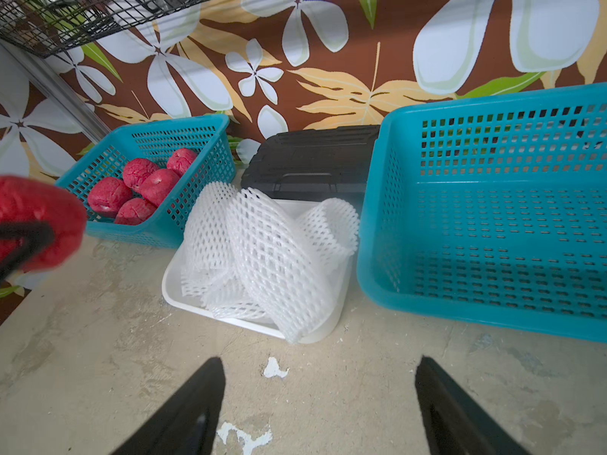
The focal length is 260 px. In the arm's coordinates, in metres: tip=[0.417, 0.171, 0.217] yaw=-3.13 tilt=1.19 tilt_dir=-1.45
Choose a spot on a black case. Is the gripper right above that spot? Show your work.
Black case: at (308, 165)
Spot straight below the gripper: (374, 429)
Offset right in the image ≈ -0.051 m
Offset up in the image ≈ 0.296 m
Image right, in the arm's axes = (cos(yaw), sin(yaw)) = (cos(-3.13), sin(-3.13)) = (-1.000, -0.012)
Image up, in the arm's axes = (-sin(yaw), cos(yaw)) = (0.012, -1.000)
Move = offset right × image right + offset up × image up = -0.051 × (-1.000, -0.012) + 0.296 × (0.012, -1.000) = (0.055, -0.295) m
New position = tip + move = (0.417, 0.171) + (0.055, -0.295) = (0.472, -0.124) m
Length of the move = √(0.055² + (-0.295)²) = 0.300 m
Lined up (within 0.02 m)? 0.300 ≥ 0.02, so no
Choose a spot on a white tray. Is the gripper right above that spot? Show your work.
White tray: at (174, 296)
Spot straight below the gripper: (374, 429)
Offset right in the image ≈ -0.226 m
Offset up in the image ≈ 0.124 m
Image right, in the arm's axes = (cos(yaw), sin(yaw)) = (cos(-3.13), sin(-3.13)) = (-1.000, -0.012)
Image up, in the arm's axes = (-sin(yaw), cos(yaw)) = (0.012, -1.000)
Move = offset right × image right + offset up × image up = -0.226 × (-1.000, -0.012) + 0.124 × (0.012, -1.000) = (0.227, -0.121) m
New position = tip + move = (0.417, 0.171) + (0.227, -0.121) = (0.644, 0.050) m
Length of the move = √(0.227² + (-0.121)²) = 0.257 m
Lined up (within 0.02 m)? 0.257 ≥ 0.02, so no
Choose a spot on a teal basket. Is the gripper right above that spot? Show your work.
Teal basket: at (523, 220)
Spot straight below the gripper: (374, 429)
Offset right in the image ≈ 0.210 m
Offset up in the image ≈ 0.192 m
Image right, in the arm's axes = (cos(yaw), sin(yaw)) = (cos(-3.13), sin(-3.13)) = (-1.000, -0.012)
Image up, in the arm's axes = (-sin(yaw), cos(yaw)) = (0.012, -1.000)
Move = offset right × image right + offset up × image up = 0.210 × (-1.000, -0.012) + 0.192 × (0.012, -1.000) = (-0.208, -0.195) m
New position = tip + move = (0.417, 0.171) + (-0.208, -0.195) = (0.209, -0.024) m
Length of the move = √((-0.208)² + (-0.195)²) = 0.285 m
Lined up (within 0.02 m)? 0.285 ≥ 0.02, so no
